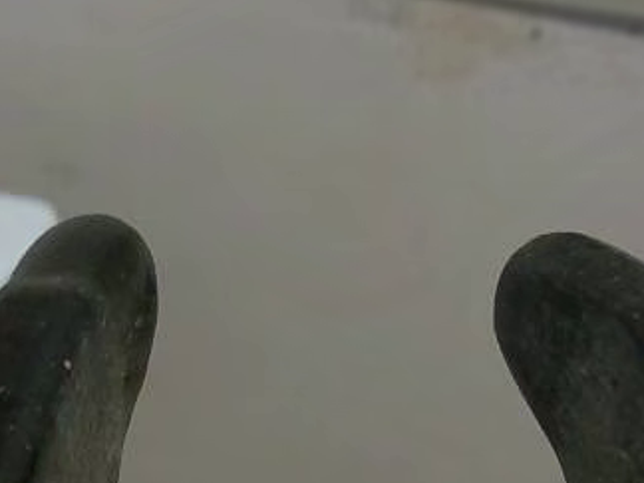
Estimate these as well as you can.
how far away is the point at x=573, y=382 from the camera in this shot 8.8cm or so.
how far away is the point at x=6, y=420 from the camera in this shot 6.1cm or so.
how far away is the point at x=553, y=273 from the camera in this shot 9.3cm or so.
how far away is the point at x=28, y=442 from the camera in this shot 6.0cm or so.
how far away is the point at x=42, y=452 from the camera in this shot 6.1cm or so.
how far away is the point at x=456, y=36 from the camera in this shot 49.4cm or so.
